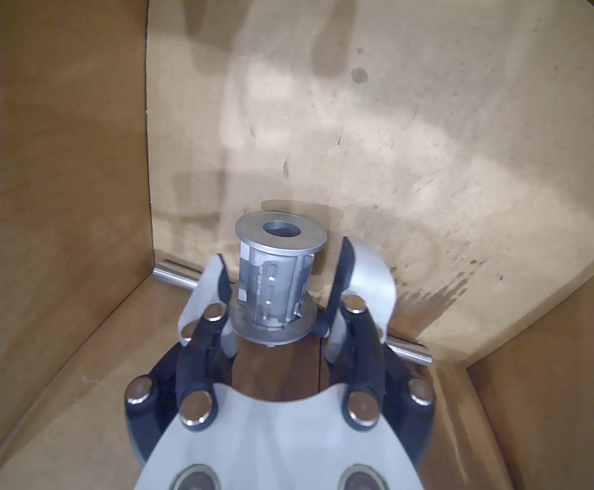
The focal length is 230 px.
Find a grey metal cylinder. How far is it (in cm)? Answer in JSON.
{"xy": [279, 244], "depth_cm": 10.2}
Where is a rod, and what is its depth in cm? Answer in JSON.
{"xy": [168, 271], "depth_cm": 16.7}
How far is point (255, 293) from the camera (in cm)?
11.7
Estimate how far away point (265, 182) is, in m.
0.127
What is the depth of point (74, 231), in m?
0.094
